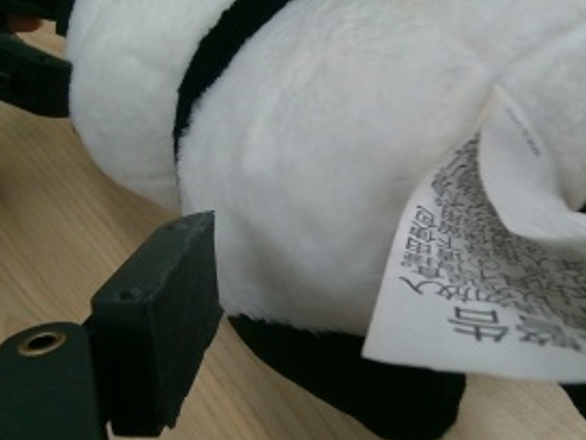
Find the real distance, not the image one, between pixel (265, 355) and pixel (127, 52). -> ~125 mm
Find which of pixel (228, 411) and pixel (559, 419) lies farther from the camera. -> Looks like pixel (228, 411).
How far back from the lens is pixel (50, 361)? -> That's 63 mm.
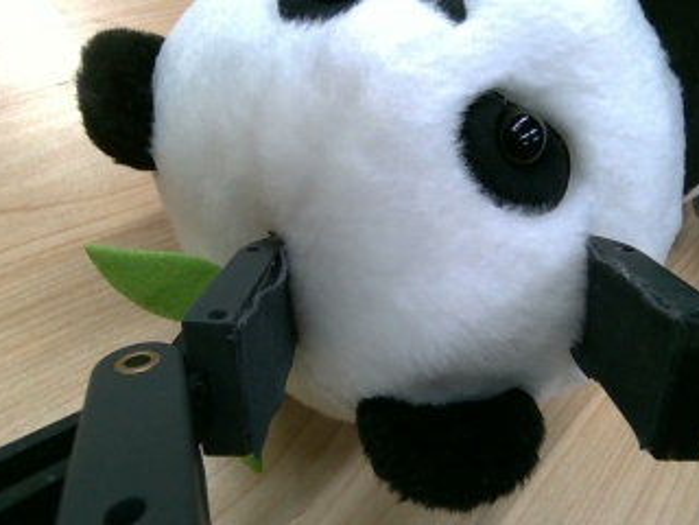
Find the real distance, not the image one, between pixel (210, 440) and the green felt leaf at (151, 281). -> ~53 mm
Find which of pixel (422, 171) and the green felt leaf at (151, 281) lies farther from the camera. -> Looks like the green felt leaf at (151, 281).
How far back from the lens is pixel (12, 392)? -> That's 128 mm.
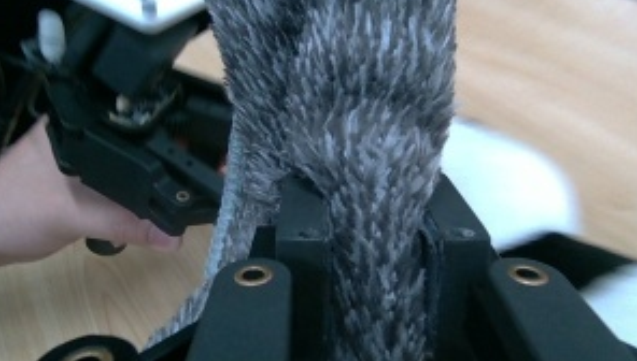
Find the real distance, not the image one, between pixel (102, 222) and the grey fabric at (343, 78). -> ~170 mm
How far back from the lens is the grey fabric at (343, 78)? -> That's 90 mm.
